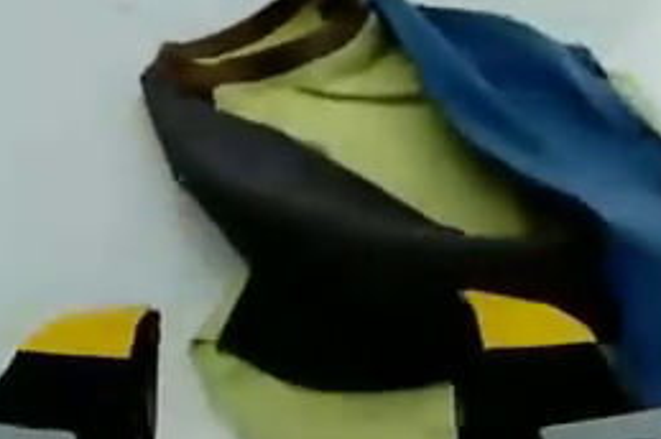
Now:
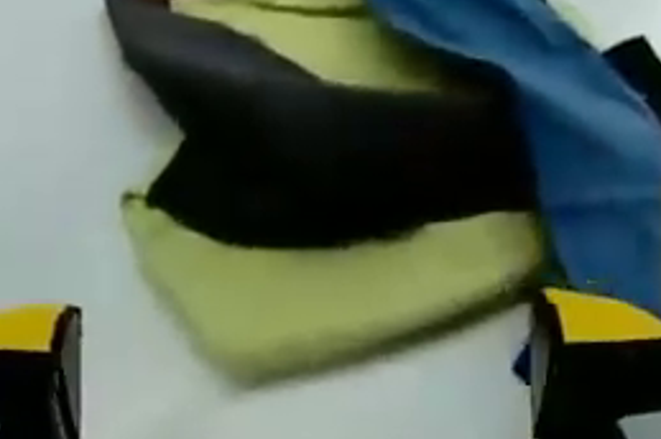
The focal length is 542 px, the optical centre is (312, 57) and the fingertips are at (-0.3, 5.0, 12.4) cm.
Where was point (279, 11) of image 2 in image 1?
[330, 100]
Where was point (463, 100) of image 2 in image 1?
[535, 210]
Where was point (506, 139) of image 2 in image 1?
[584, 256]
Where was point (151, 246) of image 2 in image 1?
[227, 393]
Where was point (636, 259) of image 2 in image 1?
out of view
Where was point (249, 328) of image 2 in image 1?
out of view
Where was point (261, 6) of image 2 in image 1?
[310, 93]
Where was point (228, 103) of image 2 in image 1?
[290, 230]
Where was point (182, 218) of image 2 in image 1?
[256, 363]
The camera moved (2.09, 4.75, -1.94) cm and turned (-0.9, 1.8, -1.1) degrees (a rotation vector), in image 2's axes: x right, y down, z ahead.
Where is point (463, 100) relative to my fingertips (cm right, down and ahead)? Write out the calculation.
Match in image 1: (535, 210)
Lens distortion: too large to triangulate
Depth: about 20.2 cm
Right of the camera: about 5.8 cm
Down from the camera: about 1.7 cm
From the fingertips = (right, down, depth) - fingertips = (5.8, 1.7, 20.2) - (-0.3, 5.0, 12.4) = (6.1, -3.3, 7.8) cm
Would the fingertips close on that exact spot? no
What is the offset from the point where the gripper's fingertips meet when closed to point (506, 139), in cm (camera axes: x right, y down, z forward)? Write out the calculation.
Match in image 1: (584, 256)
Lens distortion: too large to triangulate
Depth: about 19.6 cm
Right of the camera: about 7.4 cm
Down from the camera: about 3.1 cm
From the fingertips = (right, down, depth) - fingertips = (7.4, 3.1, 19.6) - (-0.3, 5.0, 12.4) = (7.7, -1.9, 7.2) cm
Would the fingertips close on that exact spot? no
